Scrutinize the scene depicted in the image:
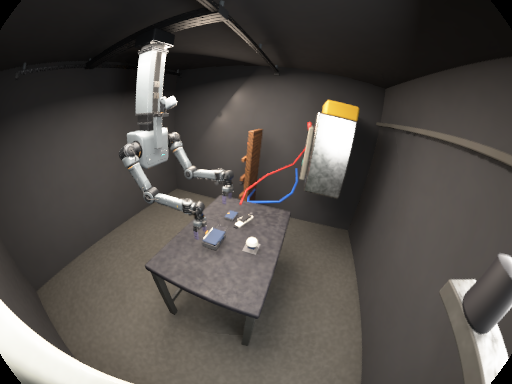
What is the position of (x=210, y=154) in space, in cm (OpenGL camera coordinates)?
(-81.9, 67.5, -317.3)

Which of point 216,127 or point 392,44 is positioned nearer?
point 392,44

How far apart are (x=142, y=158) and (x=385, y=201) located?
7.899ft

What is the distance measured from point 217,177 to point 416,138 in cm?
184.5

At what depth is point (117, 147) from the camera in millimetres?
2051

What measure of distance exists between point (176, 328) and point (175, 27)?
2410 mm

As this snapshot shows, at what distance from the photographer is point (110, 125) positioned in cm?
182.3

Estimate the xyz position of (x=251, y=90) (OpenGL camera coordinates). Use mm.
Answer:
(-70, 1570, -2528)

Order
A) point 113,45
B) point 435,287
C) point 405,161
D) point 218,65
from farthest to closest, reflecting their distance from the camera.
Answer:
point 218,65 > point 405,161 > point 113,45 > point 435,287

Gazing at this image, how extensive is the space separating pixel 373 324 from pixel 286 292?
1.01m

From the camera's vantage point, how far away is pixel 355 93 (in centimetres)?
209.3

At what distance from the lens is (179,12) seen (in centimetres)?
73.3

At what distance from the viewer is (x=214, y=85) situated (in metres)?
2.64

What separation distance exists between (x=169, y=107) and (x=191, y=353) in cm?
192.1

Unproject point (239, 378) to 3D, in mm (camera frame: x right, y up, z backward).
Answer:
(-130, -1470, -896)

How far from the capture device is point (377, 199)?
1.98 m

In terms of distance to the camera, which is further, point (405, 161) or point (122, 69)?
point (122, 69)

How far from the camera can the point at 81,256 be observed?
5.167ft

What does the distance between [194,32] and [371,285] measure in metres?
3.03

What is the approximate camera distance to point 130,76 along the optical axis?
1826 millimetres

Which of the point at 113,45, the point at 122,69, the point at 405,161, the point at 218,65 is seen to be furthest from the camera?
the point at 218,65

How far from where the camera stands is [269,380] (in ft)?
2.93

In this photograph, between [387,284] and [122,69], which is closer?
[387,284]
